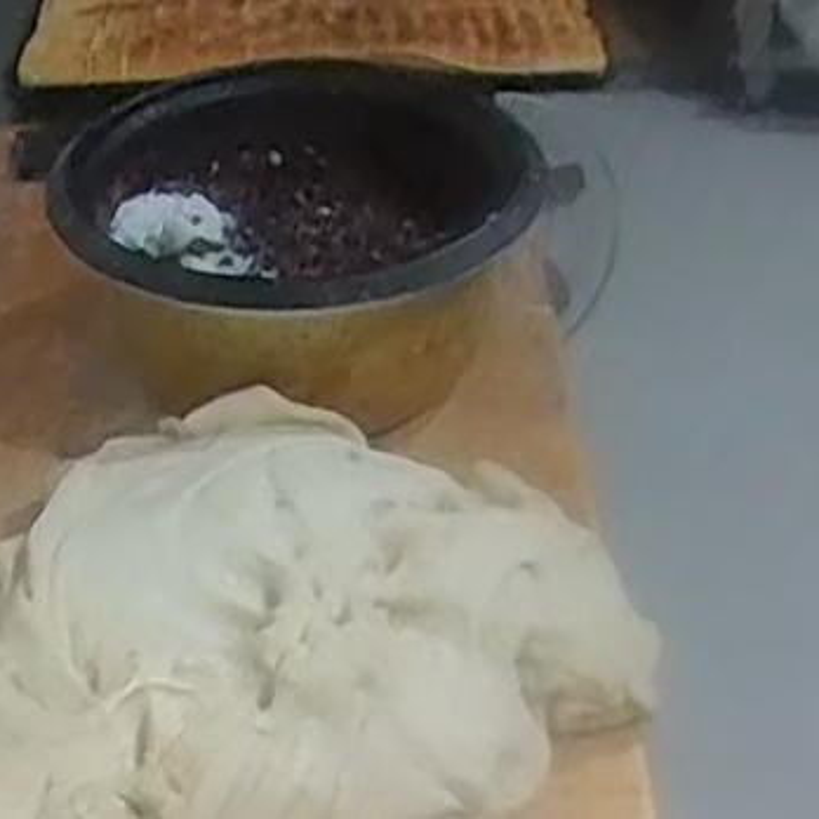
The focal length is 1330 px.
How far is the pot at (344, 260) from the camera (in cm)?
82.8
